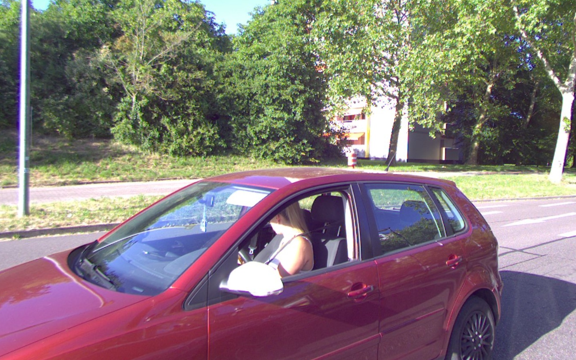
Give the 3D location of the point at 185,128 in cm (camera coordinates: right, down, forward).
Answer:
(-482, -236, 2053)

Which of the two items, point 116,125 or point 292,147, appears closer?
point 116,125

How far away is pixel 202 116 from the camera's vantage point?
21.1 m

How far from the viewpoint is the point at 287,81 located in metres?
22.5

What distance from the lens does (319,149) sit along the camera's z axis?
24541mm

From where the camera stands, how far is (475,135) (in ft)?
114

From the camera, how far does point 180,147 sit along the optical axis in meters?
20.2

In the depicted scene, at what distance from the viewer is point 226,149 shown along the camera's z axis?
71.8 feet

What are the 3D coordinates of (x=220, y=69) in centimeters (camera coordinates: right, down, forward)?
(-353, -563, 2271)

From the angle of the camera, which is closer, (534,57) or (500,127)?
(534,57)

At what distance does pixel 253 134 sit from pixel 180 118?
3.74 meters

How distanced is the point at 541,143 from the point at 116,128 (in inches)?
1393

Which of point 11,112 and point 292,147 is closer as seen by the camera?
point 11,112

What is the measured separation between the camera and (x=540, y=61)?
26.1 metres

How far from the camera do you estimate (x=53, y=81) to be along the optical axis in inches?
796

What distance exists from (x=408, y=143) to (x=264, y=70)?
25738 millimetres

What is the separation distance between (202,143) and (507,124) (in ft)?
101

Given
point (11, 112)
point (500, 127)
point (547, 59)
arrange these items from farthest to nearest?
1. point (500, 127)
2. point (547, 59)
3. point (11, 112)

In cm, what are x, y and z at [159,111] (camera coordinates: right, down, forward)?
(-601, -309, 2043)

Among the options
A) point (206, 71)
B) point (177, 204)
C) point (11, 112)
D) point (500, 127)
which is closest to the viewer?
point (177, 204)

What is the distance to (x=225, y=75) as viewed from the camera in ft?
75.7

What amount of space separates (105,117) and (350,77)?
1161cm

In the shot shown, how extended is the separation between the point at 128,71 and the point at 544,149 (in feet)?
118
